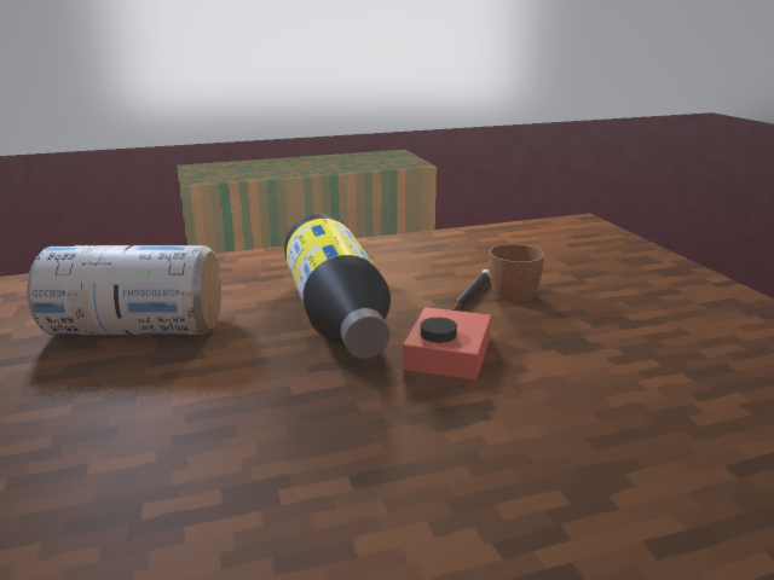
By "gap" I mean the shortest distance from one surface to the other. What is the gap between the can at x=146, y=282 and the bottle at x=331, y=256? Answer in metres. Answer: 0.056
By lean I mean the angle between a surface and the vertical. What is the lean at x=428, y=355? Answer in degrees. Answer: 0
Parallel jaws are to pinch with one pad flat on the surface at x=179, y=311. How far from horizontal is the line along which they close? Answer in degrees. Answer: 4
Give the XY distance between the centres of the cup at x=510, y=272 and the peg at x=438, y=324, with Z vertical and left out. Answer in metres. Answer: 0.133
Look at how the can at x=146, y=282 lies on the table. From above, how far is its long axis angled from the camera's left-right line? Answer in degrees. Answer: 0
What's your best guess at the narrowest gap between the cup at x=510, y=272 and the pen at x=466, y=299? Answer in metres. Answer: 0.009
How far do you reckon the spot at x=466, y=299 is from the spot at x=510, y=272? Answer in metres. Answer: 0.042
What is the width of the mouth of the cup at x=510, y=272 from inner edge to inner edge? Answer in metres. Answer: 0.042
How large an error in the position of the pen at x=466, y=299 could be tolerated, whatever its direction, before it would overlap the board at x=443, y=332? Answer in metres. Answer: 0.027
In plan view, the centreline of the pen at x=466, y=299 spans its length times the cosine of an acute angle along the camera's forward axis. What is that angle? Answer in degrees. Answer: 25
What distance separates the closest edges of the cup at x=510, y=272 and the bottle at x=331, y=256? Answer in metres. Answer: 0.099
